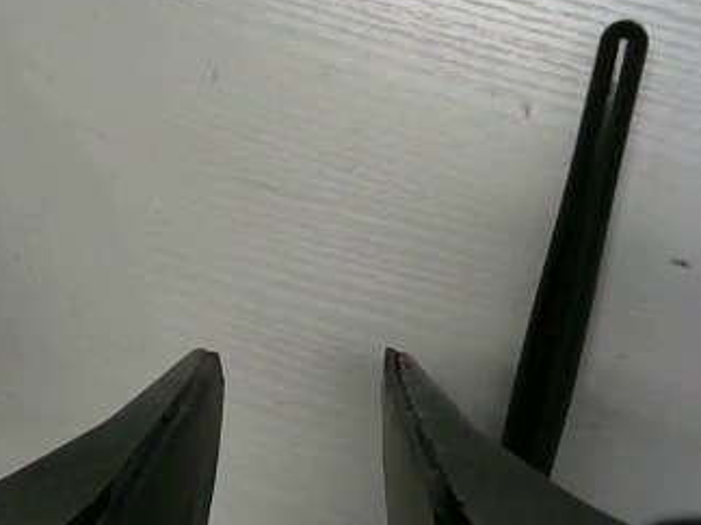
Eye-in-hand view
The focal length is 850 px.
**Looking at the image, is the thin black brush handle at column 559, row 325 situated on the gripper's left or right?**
right

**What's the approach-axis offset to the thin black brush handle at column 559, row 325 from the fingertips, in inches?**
1.6

